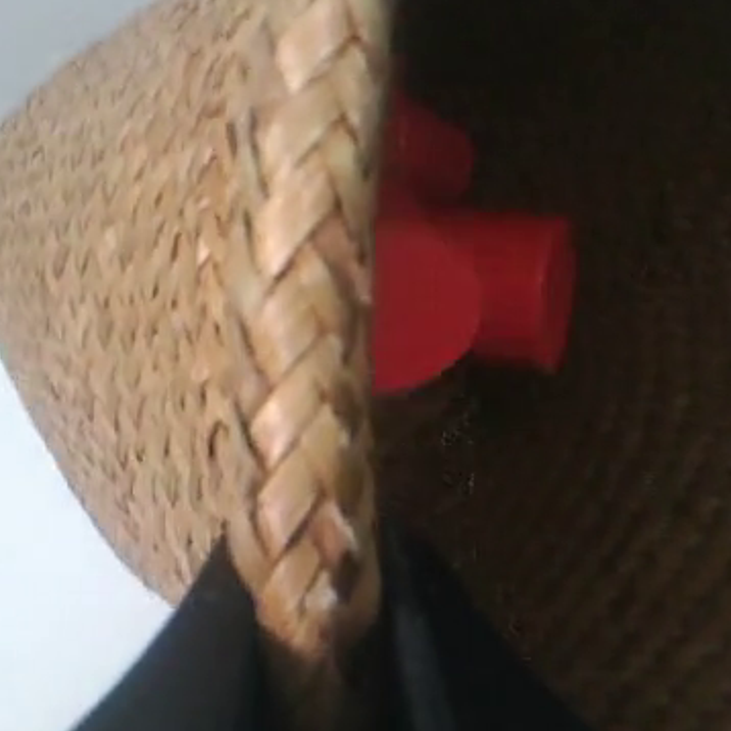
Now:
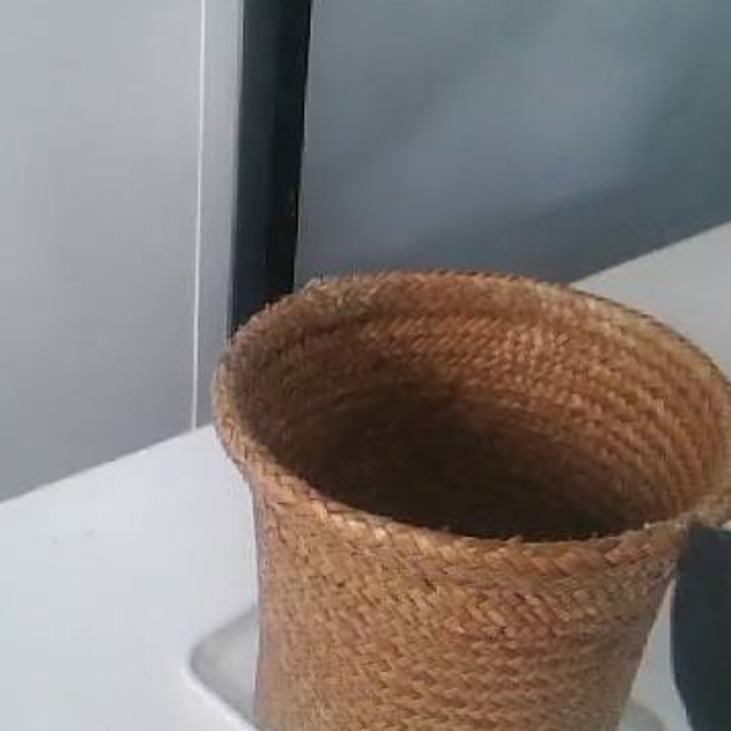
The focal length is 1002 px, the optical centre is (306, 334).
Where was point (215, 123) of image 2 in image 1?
out of view
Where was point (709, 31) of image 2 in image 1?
out of view
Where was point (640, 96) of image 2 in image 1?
out of view
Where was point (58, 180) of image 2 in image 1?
out of view
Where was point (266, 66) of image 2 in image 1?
out of view
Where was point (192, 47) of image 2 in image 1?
out of view
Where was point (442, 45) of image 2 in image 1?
out of view
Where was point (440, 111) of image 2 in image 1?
out of view
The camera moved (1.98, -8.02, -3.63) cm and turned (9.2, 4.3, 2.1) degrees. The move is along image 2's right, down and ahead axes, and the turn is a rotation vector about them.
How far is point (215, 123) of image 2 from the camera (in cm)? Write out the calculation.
In image 1: out of view, so can't triangulate
Depth ≈ 82.0 cm
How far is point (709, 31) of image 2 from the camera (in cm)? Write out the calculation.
In image 1: out of view, so can't triangulate
Depth ≈ 124.0 cm
